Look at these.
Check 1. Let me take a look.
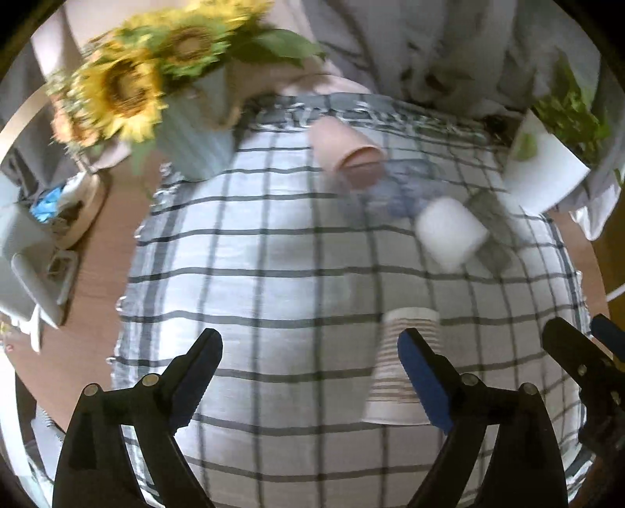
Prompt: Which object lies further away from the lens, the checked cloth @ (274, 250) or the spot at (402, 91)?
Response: the spot at (402, 91)

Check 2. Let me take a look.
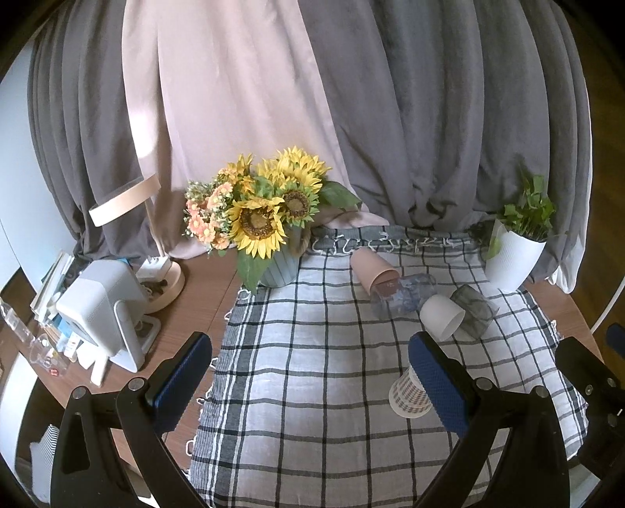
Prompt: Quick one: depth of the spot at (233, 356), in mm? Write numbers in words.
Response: three hundred eighty-nine millimetres

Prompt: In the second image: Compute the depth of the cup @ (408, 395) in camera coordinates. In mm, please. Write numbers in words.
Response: two hundred sixty-four millimetres

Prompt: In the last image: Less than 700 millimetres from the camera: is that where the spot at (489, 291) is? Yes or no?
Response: yes

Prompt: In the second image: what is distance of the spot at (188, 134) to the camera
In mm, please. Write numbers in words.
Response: four hundred sixteen millimetres

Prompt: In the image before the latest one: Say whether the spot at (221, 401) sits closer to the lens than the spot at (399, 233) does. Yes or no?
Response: yes

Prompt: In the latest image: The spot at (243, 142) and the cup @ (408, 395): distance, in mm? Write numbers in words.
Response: five hundred fifty-one millimetres

